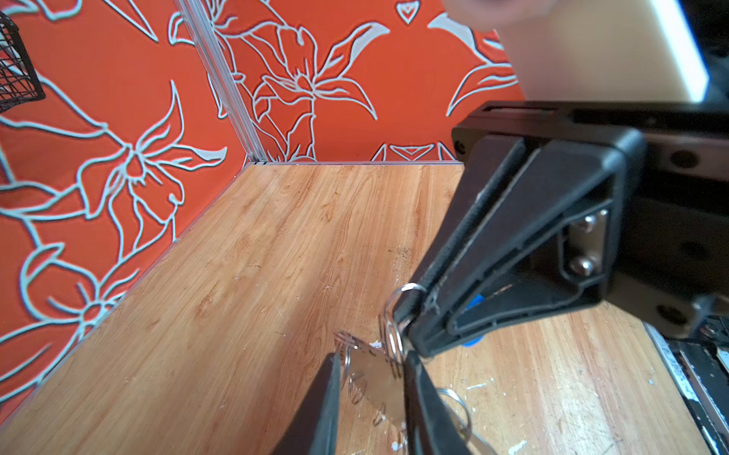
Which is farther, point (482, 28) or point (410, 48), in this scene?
point (410, 48)

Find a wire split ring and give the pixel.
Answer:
(388, 315)

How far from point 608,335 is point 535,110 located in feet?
1.00

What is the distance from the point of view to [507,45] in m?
0.09

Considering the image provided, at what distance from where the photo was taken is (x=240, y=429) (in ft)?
0.87

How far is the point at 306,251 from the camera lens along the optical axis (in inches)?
16.92

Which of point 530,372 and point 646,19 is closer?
point 646,19

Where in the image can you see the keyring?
(374, 378)

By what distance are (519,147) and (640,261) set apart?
57 millimetres

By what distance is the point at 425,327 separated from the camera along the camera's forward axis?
0.09 meters

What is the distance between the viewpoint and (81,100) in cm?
38.1

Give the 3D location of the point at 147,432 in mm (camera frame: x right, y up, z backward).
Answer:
(-240, -216, -275)

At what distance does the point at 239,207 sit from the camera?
545 millimetres

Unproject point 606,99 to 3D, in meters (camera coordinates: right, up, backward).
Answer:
(0.081, 0.039, -0.088)

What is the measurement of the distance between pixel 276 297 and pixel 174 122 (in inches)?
16.30

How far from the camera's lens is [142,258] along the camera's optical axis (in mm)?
468

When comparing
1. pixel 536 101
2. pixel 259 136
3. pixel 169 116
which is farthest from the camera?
pixel 259 136

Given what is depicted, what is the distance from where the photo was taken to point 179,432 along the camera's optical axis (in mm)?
271

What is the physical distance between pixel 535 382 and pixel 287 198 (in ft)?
1.59
